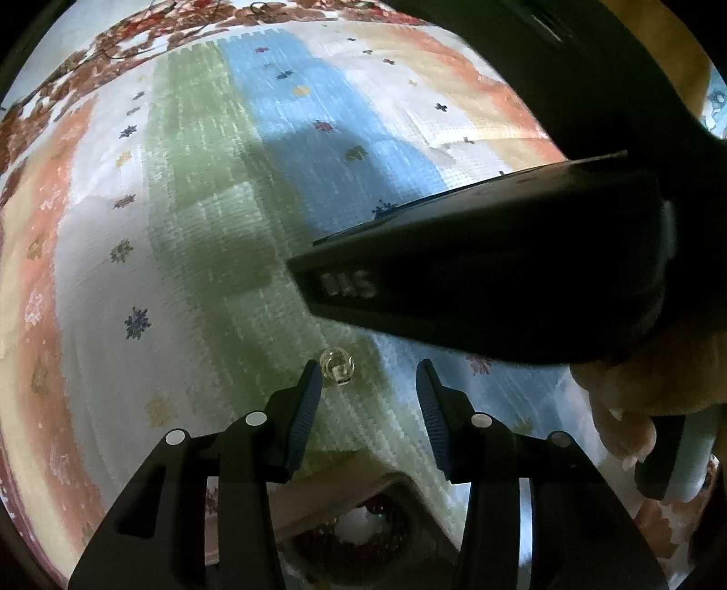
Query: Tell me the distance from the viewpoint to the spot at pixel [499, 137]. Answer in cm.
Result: approx. 26.6 centimeters
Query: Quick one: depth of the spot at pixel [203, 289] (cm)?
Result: approx. 15.0 centimeters
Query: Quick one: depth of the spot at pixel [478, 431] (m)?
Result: approx. 0.072 meters
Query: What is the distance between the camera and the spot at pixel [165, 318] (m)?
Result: approx. 0.139 meters
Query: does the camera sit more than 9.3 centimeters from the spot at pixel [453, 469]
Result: no
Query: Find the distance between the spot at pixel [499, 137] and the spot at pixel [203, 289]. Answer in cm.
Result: approx. 33.9 centimeters
